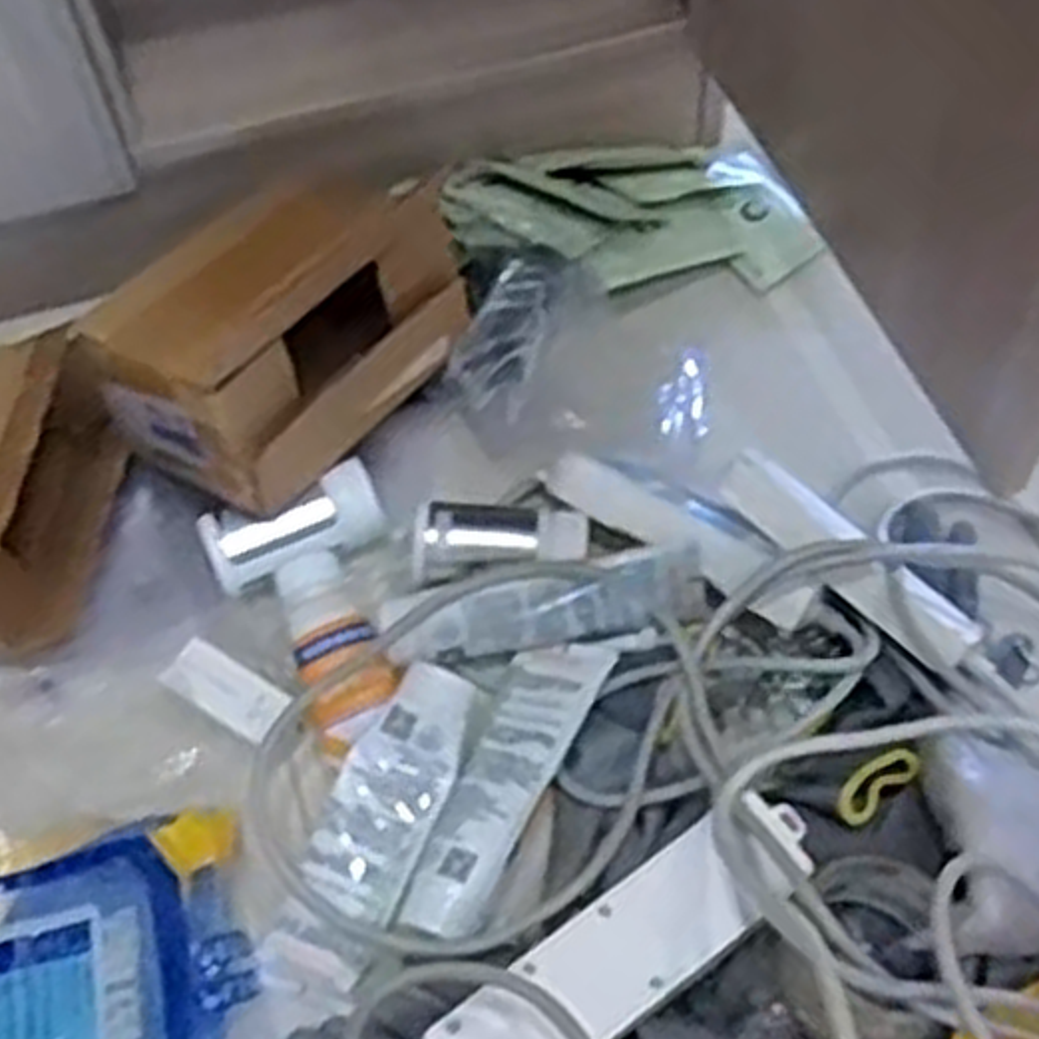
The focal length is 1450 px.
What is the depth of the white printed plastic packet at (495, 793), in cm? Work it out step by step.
Edges: (571, 645), (425, 935)
Real span ~ 16.6 cm
Apparent span = sqrt((571 - 425)**2 + (935 - 645)**2) = 325 px
Depth = focal length * real span / apparent span = 1450 * 16.6 / 325 = 74.1 cm
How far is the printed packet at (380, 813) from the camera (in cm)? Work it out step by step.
Edges: (444, 667), (336, 913)
Real span ~ 13.7 cm
Apparent span = sqrt((444 - 336)**2 + (913 - 667)**2) = 269 px
Depth = focal length * real span / apparent span = 1450 * 13.7 / 269 = 73.8 cm
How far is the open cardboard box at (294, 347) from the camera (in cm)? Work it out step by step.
Edges: (110, 419), (436, 182)
Real span ~ 22.8 cm
Apparent span = sqrt((436 - 110)**2 + (419 - 182)**2) = 403 px
Depth = focal length * real span / apparent span = 1450 * 22.8 / 403 = 82.0 cm
